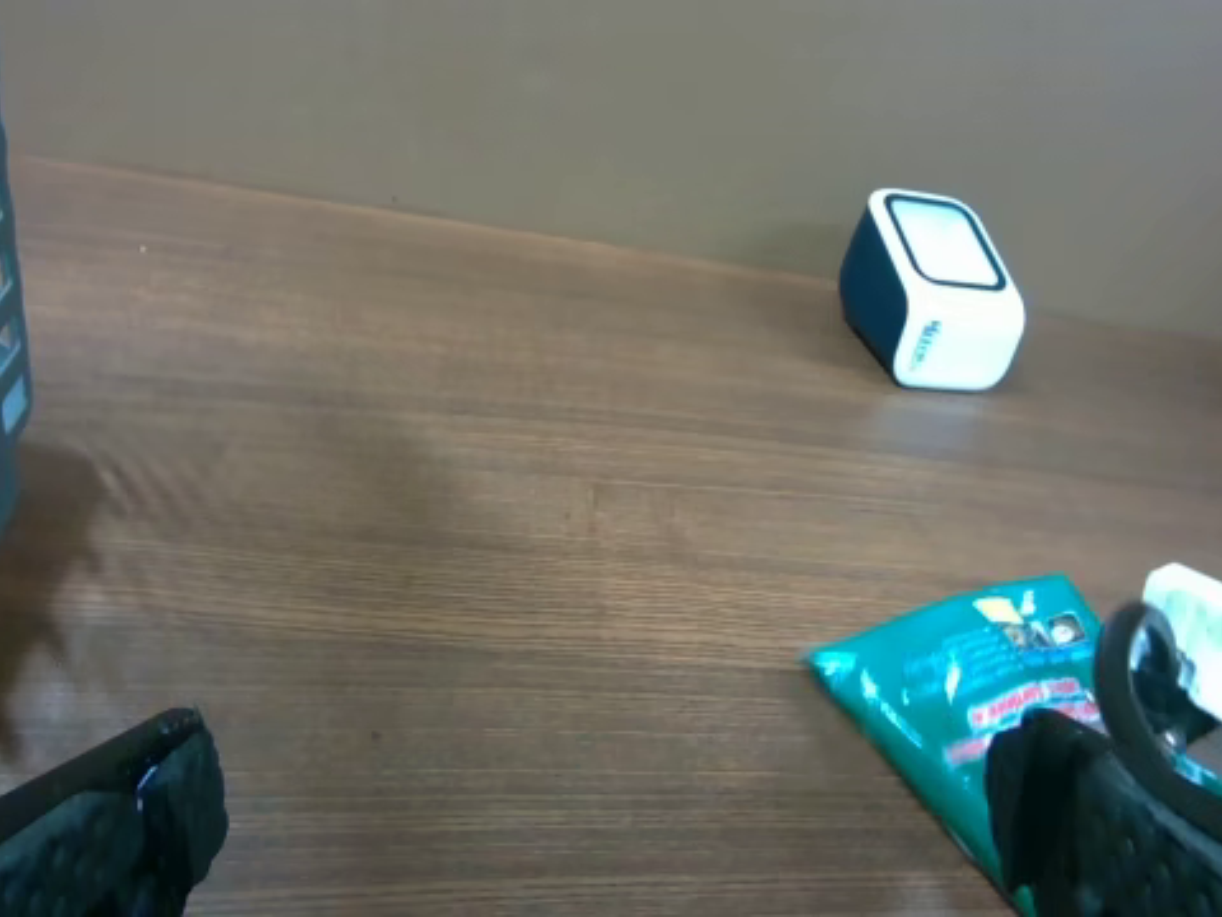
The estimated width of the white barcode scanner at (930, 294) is 12 centimetres.
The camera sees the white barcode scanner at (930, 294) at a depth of 50 centimetres.
